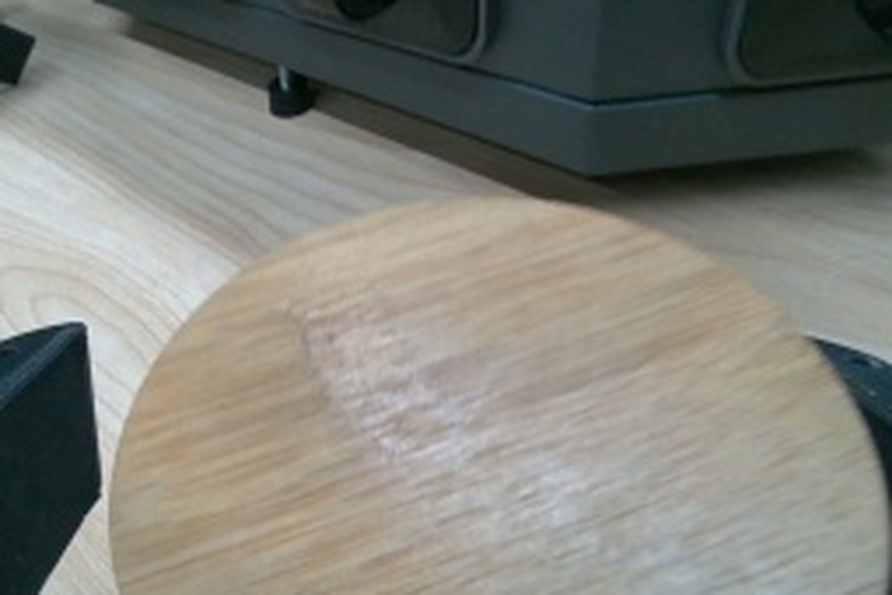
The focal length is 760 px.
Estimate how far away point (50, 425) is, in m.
0.085
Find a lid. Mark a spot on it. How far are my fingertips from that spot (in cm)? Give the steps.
Where the fingertips would meet: pixel (408, 366), depth: about 11.2 cm
Lid: pixel (501, 467), depth: about 6.8 cm
Ahead = object depth - fingertip depth = 6.8 - 11.2 = -4.4 cm
Right of the fingertips: about 0.5 cm
Down from the fingertips: about 0.6 cm
Distance = sqrt(ahead^2 + right^2 + down^2) = sqrt((-4.4)^2 + 0.5^2 + 0.6^2) = 4.5 cm
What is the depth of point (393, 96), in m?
0.238
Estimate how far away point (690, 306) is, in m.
0.077
